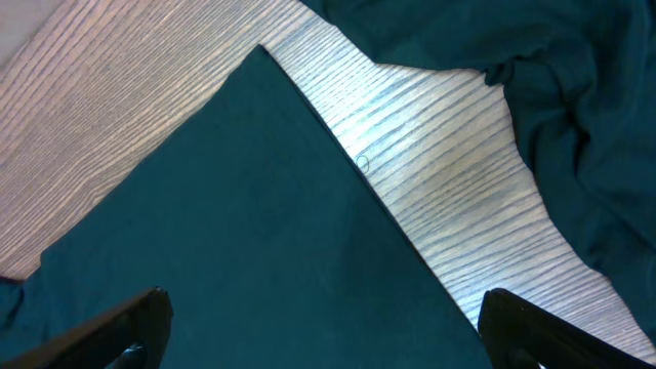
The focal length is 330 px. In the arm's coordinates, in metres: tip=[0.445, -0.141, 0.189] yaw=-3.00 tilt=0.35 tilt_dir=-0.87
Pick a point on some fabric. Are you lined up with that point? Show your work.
Fabric: at (244, 221)
Spot straight below the gripper: (369, 195)
Offset right in the picture ≈ -0.113 m
Offset up in the picture ≈ -0.028 m
Picture right, in the arm's axes = (cos(yaw), sin(yaw)) = (cos(-3.00), sin(-3.00)) = (-0.990, -0.141)
Picture up, in the arm's axes = (-sin(yaw), cos(yaw)) = (0.141, -0.990)
Move = offset right × picture right + offset up × picture up = -0.113 × (-0.990, -0.141) + (-0.028) × (0.141, -0.990) = (0.108, 0.044) m
New position = tip + move = (0.445, -0.141) + (0.108, 0.044) = (0.553, -0.097) m
Distance to move = √(0.108² + 0.044²) = 0.117 m
Lined up (within 0.02 m)? 0.117 ≥ 0.02, so no
